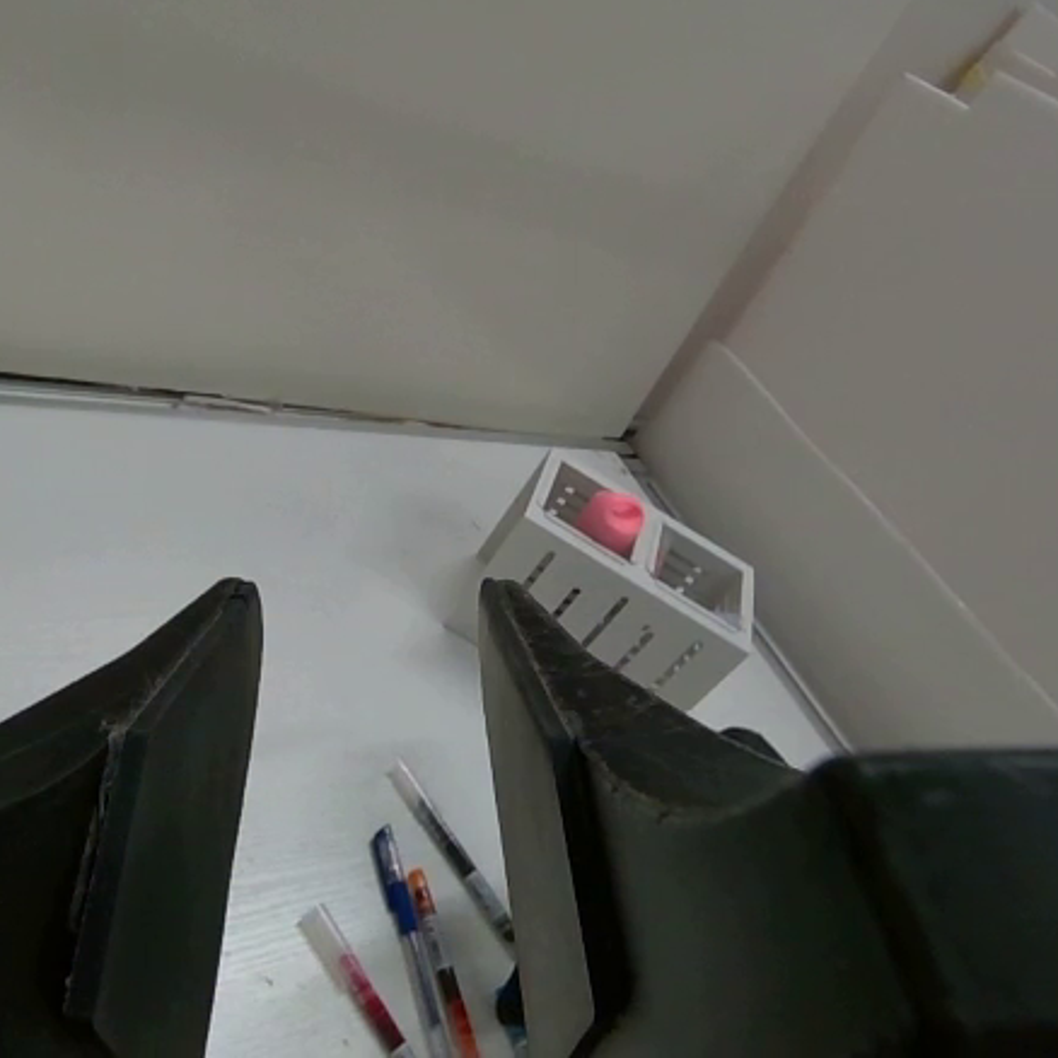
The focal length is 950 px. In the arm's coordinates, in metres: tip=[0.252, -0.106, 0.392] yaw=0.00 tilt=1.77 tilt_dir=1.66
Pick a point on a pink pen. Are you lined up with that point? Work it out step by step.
Pink pen: at (320, 931)
Going straight down, the gripper lands: below the picture
Error right in the picture ~ 0.129 m
Error up in the picture ~ 0.145 m
Picture right, in the arm's axes = (cos(yaw), sin(yaw)) = (cos(0.00), sin(0.00)) = (1.000, 0.000)
Picture up, in the arm's axes = (-sin(yaw), cos(yaw)) = (0.000, 1.000)
Move = error right * picture right + error up * picture up = 0.129 * (1.000, 0.000) + 0.145 * (0.000, 1.000) = (0.129, 0.145) m
Goal = tip + move = (0.252, -0.106) + (0.129, 0.145) = (0.381, 0.039) m
Distance to move = sqrt(0.129**2 + 0.145**2) = 0.194 m
Lined up (within 0.02 m)? 0.194 >= 0.02, so no
